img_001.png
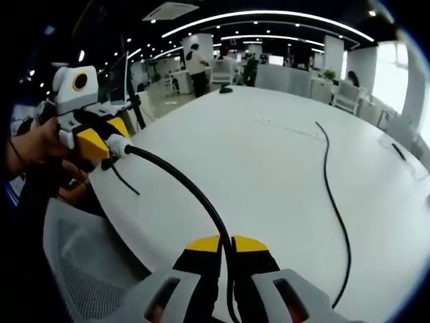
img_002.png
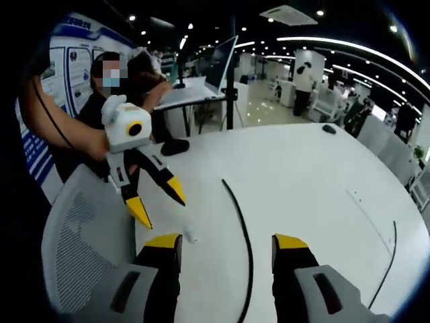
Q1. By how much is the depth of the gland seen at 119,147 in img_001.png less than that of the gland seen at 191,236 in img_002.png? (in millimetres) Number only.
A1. 147

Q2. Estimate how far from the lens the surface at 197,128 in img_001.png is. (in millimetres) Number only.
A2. 518

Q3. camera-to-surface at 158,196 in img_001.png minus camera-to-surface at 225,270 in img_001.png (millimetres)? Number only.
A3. 120

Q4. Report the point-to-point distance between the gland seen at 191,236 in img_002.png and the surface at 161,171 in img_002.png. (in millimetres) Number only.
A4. 135

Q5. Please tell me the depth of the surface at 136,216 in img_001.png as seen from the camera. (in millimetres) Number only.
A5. 263

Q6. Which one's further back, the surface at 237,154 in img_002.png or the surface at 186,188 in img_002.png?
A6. surface at 237,154 in img_002.png

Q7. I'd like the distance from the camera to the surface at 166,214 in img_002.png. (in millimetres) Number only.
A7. 279

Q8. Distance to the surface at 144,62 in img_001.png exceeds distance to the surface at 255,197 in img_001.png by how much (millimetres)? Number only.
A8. 3664

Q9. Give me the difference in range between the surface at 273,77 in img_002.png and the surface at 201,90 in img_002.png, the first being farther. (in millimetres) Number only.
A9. 3928

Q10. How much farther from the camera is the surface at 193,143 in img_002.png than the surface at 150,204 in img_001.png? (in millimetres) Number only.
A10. 210

